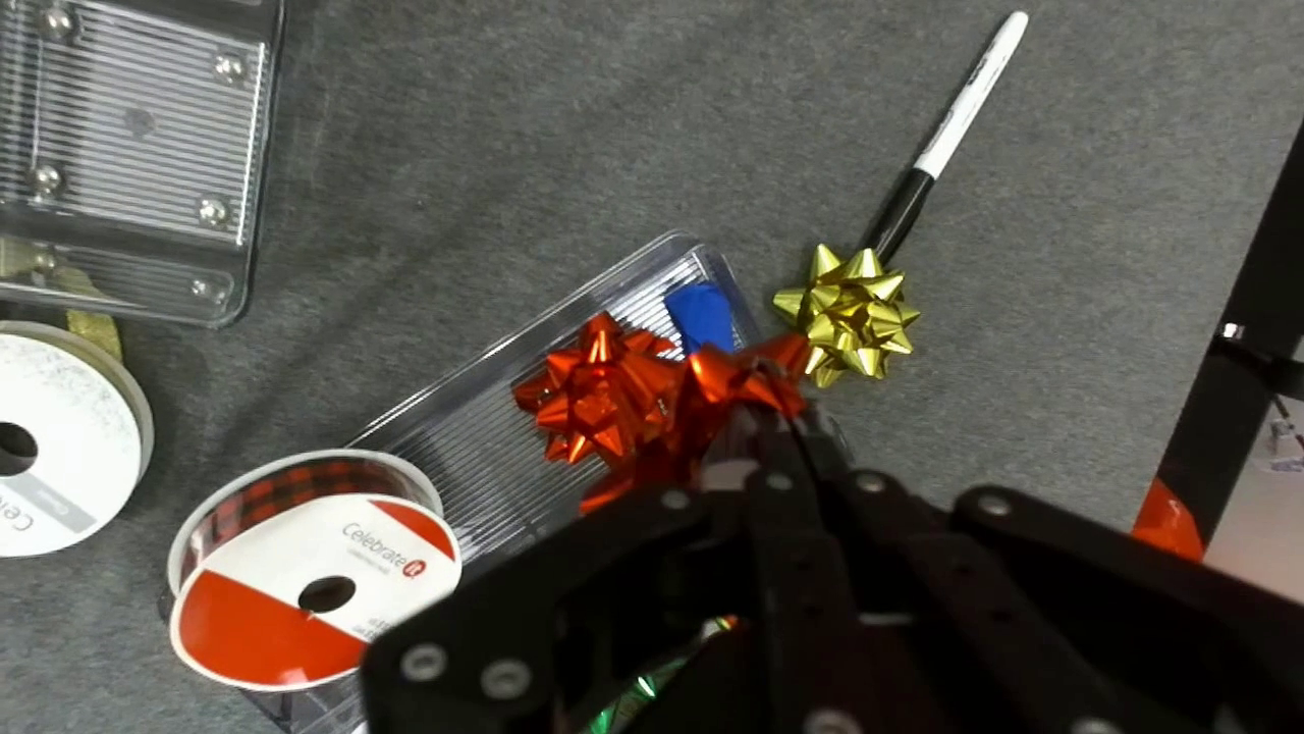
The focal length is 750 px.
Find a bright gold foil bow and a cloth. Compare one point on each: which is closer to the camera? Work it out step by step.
Bright gold foil bow: pixel (849, 312), depth ≈ 34.7 cm
Cloth: pixel (509, 134), depth ≈ 30.1 cm
Depths: 30.1 < 34.7
Answer: cloth
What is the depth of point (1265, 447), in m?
1.476
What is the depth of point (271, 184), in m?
0.279
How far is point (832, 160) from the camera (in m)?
0.349
